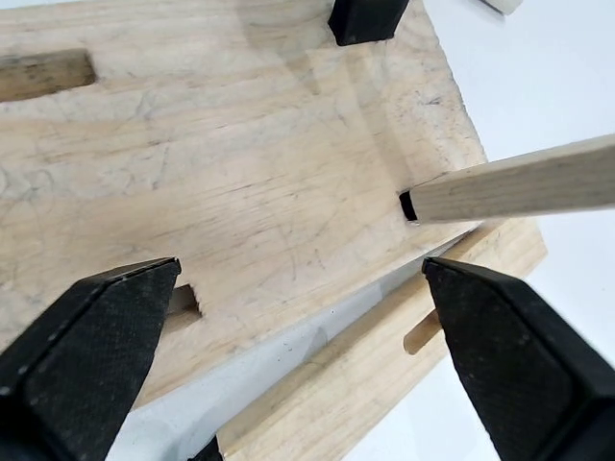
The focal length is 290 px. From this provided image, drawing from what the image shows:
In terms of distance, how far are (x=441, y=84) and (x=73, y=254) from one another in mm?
194

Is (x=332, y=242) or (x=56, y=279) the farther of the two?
(x=332, y=242)

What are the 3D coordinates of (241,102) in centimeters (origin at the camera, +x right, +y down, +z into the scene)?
(-2.6, -6.3, 12.5)

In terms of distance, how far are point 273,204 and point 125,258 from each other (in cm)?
5.9

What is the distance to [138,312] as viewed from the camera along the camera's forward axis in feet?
0.25

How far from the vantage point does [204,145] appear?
117 millimetres

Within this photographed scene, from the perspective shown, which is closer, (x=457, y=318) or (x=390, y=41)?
(x=457, y=318)

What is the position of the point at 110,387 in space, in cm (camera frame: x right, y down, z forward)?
(-4.4, 3.2, 6.7)

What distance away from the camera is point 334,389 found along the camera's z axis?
122mm

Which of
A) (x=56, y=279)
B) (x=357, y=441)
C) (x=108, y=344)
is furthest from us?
(x=357, y=441)

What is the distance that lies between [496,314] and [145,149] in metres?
0.12

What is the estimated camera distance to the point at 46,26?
103 mm

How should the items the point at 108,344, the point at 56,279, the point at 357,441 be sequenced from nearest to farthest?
the point at 108,344
the point at 56,279
the point at 357,441

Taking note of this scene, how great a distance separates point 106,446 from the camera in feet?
0.21

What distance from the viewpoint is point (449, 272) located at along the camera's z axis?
0.09m

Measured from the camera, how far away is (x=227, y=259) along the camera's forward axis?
11.5cm

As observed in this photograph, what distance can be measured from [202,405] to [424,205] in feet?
0.43

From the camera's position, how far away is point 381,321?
0.14 m

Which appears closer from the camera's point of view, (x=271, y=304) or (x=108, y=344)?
(x=108, y=344)

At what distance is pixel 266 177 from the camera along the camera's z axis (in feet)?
0.41

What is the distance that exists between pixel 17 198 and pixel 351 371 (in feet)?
0.45

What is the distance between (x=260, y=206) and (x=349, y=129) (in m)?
0.06

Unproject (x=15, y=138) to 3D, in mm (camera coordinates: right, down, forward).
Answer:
(-96, -37, 96)
